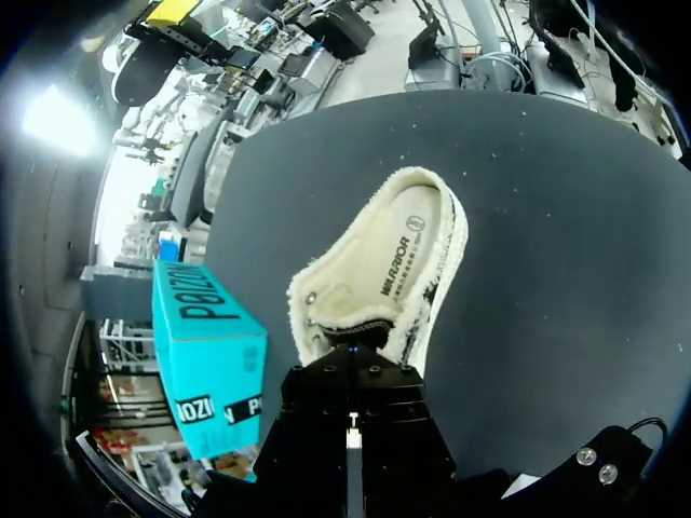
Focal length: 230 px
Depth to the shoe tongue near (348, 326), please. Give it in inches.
around 5.0 inches
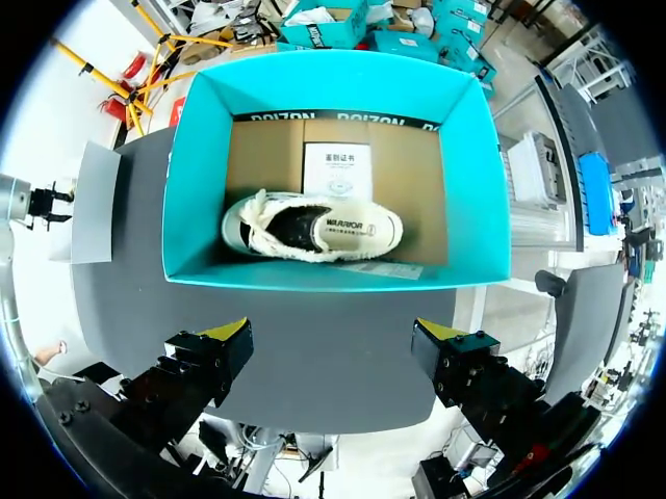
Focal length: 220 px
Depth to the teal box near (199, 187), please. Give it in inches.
around 10.2 inches
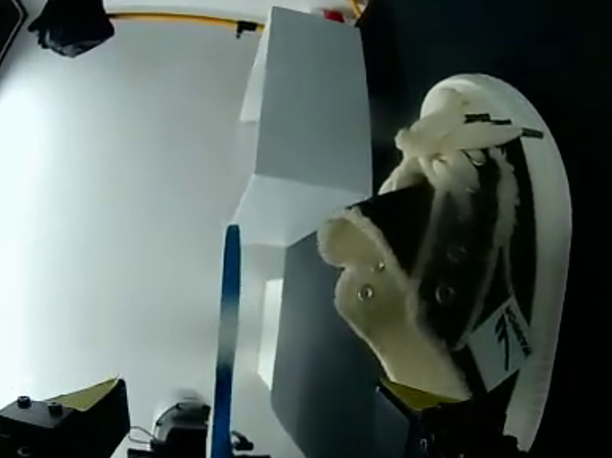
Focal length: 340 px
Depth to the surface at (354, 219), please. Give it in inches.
around 5.6 inches
